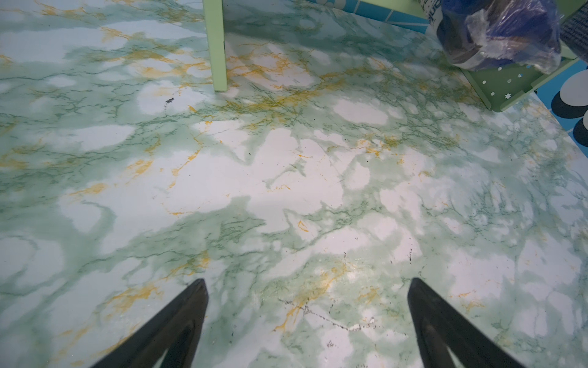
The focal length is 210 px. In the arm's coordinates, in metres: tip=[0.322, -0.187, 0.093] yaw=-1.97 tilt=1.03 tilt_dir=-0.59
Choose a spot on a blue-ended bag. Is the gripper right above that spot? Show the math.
Blue-ended bag: at (491, 33)
Going straight down, the gripper lands at: (273, 294)
Gap right in the image ≈ 0.099 m
Gap up in the image ≈ 0.126 m
Image right, in the arm's axes = (cos(yaw), sin(yaw)) = (cos(-1.97), sin(-1.97)) = (-0.389, -0.921)
Image up, in the arm's axes = (-sin(yaw), cos(yaw)) = (0.921, -0.389)
Move = gap right * image right + gap up * image up = 0.099 * (-0.389, -0.921) + 0.126 * (0.921, -0.389) = (0.078, -0.140) m
Goal = tip + move = (0.322, -0.187) + (0.078, -0.140) = (0.400, -0.327) m
Length of the move = sqrt(0.078^2 + (-0.140)^2) = 0.160 m
Lined up (within 0.02 m)? 0.160 >= 0.02, so no
